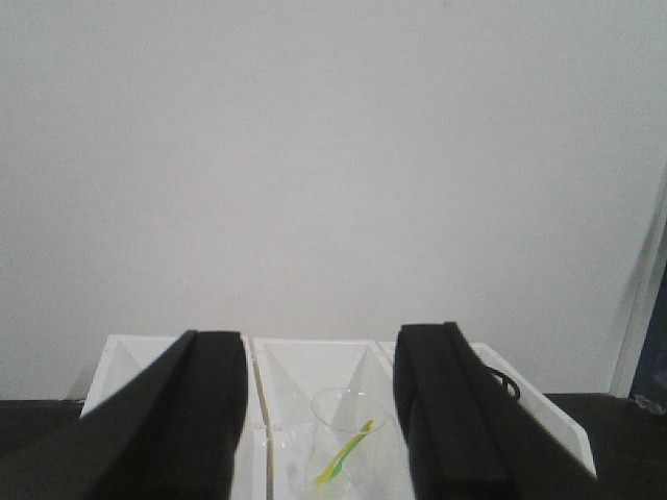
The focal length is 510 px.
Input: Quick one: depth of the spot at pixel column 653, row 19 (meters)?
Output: 0.695 meters.
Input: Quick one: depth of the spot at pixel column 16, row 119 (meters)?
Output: 0.560 meters.
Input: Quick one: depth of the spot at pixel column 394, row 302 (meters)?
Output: 0.722 meters.
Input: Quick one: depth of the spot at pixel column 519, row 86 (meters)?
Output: 0.679 meters.
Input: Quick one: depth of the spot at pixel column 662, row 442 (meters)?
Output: 0.725 meters.
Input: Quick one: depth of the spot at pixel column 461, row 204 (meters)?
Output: 0.706 meters.
